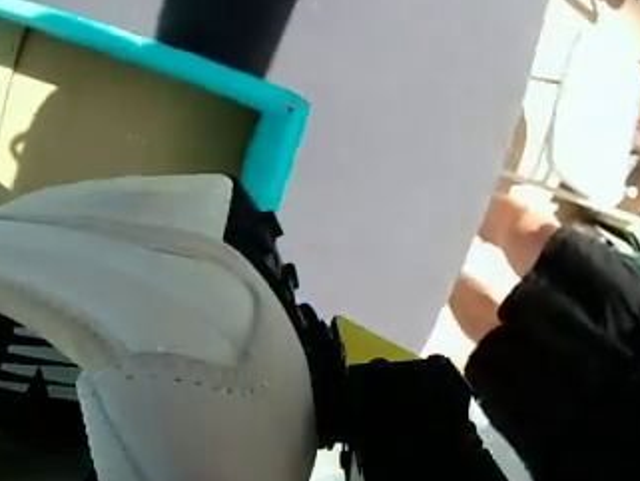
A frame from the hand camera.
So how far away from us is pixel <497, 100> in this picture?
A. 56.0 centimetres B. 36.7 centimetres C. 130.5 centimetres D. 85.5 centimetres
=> B.
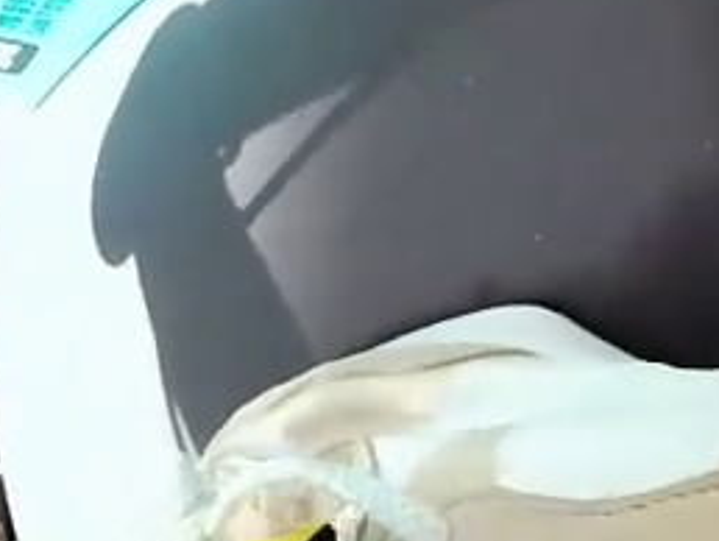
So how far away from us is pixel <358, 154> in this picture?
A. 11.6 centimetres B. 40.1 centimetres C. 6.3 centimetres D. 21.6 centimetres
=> D.
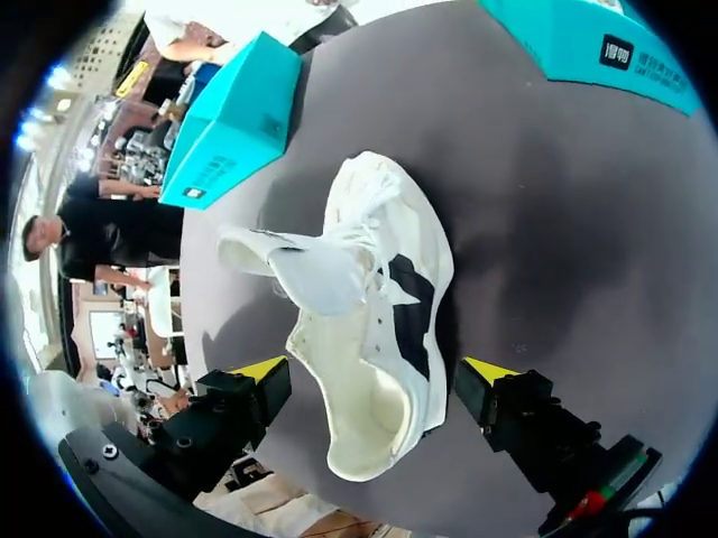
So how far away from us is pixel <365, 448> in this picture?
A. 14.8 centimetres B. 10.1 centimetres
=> A.
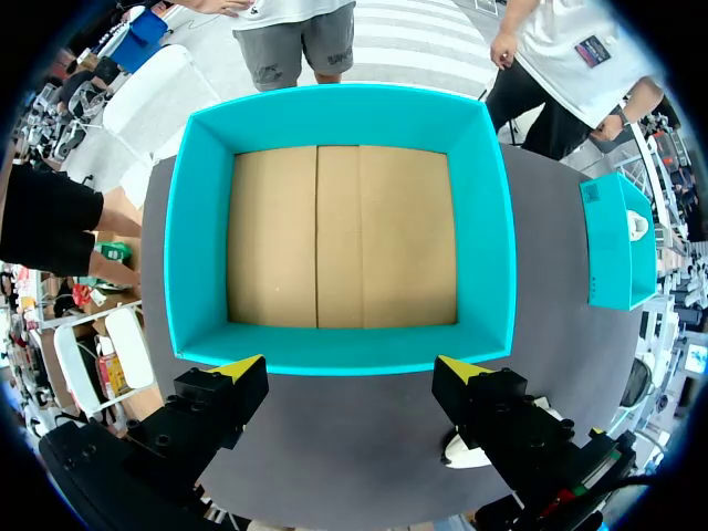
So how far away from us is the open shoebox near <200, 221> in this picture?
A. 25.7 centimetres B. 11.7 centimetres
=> A.
